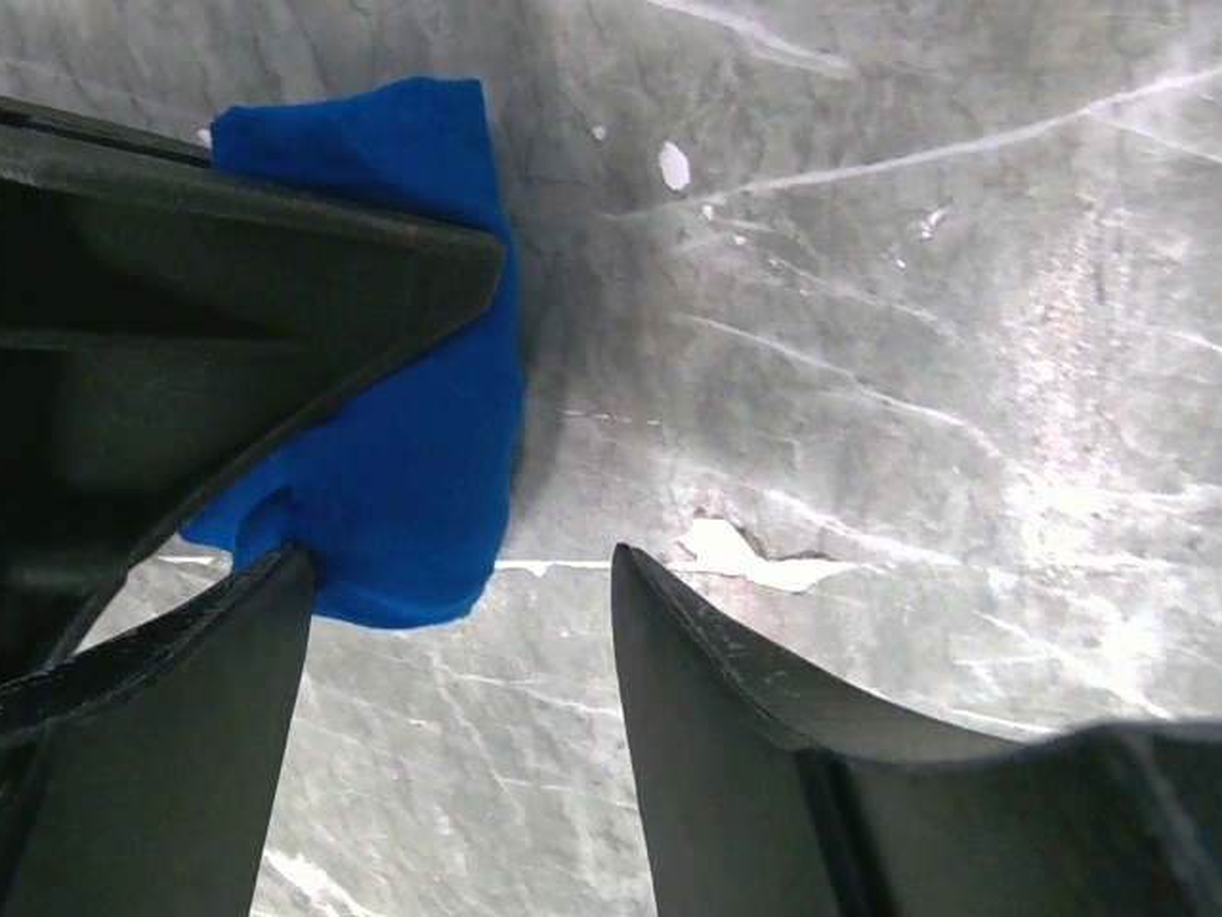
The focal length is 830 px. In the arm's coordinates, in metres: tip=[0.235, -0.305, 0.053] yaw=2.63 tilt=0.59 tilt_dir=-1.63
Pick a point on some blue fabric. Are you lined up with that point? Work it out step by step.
Blue fabric: pixel (384, 491)
Where the gripper would land: (484, 525)
Offset right in the picture ≈ -0.016 m
Offset up in the picture ≈ 0.010 m
Picture right, in the arm's axes = (cos(yaw), sin(yaw)) = (cos(2.63), sin(2.63)) = (-0.872, 0.490)
Picture up, in the arm's axes = (-sin(yaw), cos(yaw)) = (-0.490, -0.872)
Move = offset right × picture right + offset up × picture up = -0.016 × (-0.872, 0.490) + 0.010 × (-0.490, -0.872) = (0.009, -0.017) m
New position = tip + move = (0.235, -0.305) + (0.009, -0.017) = (0.244, -0.322) m
Length of the move = √(0.009² + (-0.017)²) = 0.019 m
Lined up (within 0.02 m)? 0.019 < 0.02, so yes
